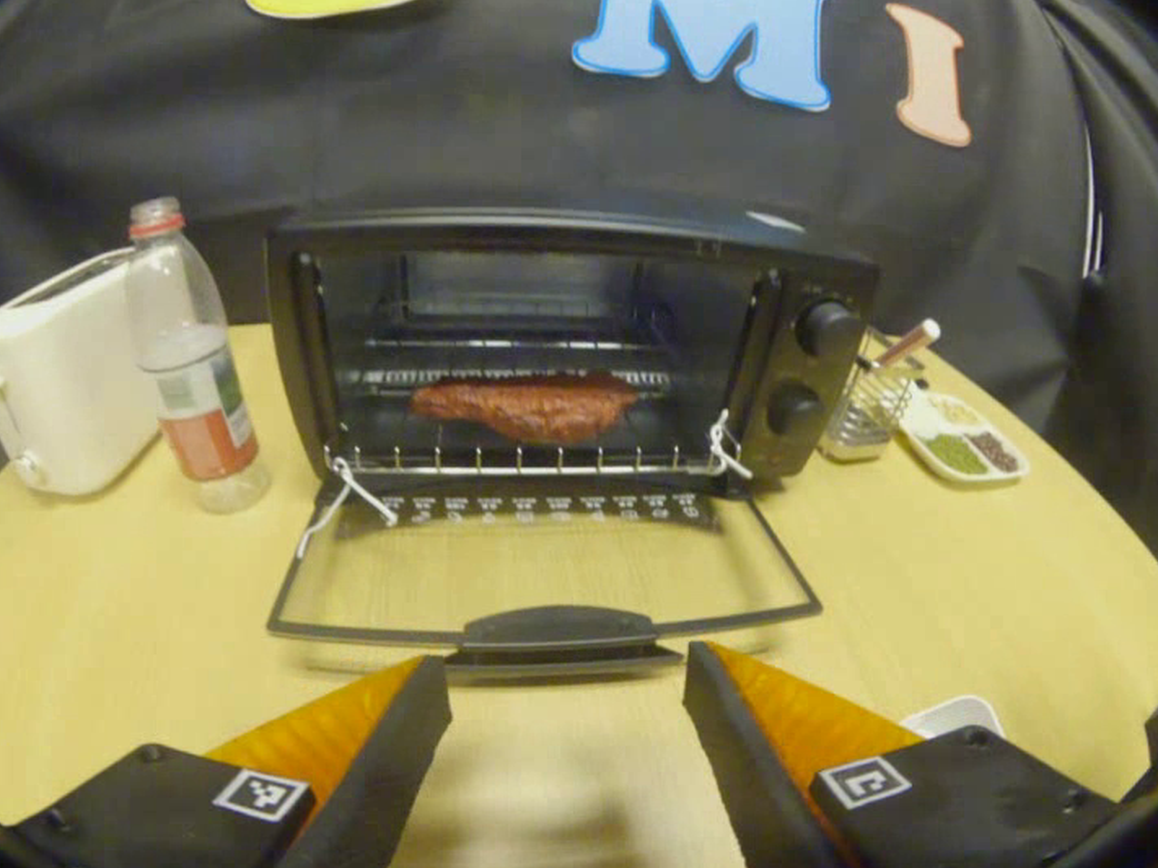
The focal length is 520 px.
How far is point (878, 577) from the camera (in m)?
0.293
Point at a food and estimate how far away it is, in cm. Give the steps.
Position in the image: (551, 409)
Edge pixels: (421, 415), (629, 406)
Apparent size = √((629 - 421)² + (415 - 406)²) = 208 px
Actual size ≈ 13.1 cm
Distance = focal length · actual size / apparent size = 520 · 13.1 / 208 = 32.8 cm
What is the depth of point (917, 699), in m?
0.204
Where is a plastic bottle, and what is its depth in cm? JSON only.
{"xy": [175, 300], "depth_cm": 24.0}
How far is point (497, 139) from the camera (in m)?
0.512
